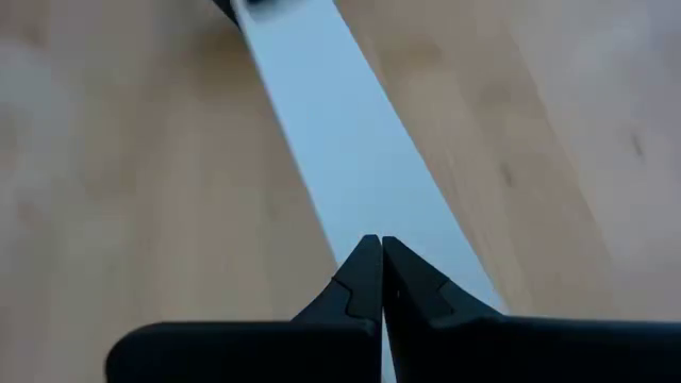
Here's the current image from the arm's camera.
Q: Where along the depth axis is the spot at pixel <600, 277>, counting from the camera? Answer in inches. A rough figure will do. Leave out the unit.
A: 7
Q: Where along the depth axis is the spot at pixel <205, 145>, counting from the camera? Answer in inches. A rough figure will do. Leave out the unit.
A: 10
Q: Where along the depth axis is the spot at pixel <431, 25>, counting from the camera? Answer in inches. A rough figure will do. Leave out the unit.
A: 11
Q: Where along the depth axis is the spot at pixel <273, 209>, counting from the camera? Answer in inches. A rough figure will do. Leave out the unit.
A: 9
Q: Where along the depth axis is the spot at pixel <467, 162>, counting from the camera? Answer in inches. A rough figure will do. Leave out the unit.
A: 9
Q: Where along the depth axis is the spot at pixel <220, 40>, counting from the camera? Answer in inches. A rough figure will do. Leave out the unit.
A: 11
